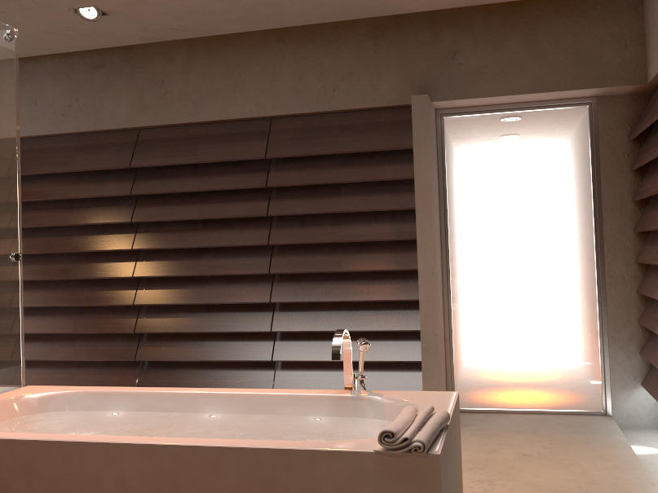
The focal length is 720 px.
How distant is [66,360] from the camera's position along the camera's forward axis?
16.7ft

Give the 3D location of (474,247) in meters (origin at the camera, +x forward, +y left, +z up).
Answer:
(4.76, -0.96, 0.00)

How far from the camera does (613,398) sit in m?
4.54

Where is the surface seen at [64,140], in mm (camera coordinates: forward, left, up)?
(5219, 1929, 772)

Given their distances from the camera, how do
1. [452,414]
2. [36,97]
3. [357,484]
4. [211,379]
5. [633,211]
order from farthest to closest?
[36,97] > [211,379] > [633,211] > [452,414] > [357,484]

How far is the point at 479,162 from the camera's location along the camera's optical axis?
15.6 feet

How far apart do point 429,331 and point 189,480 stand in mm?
2302

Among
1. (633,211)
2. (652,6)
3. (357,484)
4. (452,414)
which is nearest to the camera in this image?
(357,484)

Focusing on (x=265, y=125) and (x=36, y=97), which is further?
(x=36, y=97)

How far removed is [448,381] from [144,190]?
2410 millimetres

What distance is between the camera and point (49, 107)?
5.18 meters

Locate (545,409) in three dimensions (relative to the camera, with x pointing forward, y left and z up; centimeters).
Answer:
(466, -138, -104)

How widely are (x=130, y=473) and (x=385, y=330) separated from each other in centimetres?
245

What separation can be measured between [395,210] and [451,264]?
55 cm

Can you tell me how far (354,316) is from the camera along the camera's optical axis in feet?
15.2

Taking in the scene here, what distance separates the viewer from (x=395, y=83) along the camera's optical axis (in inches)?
181

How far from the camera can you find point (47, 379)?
5.12 m

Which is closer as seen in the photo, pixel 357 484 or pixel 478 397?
pixel 357 484

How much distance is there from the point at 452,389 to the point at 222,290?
1.66 m

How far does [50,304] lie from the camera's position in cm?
509

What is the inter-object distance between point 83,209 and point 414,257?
2367 millimetres

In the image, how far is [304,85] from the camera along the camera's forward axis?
4733 millimetres

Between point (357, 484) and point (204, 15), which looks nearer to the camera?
point (357, 484)
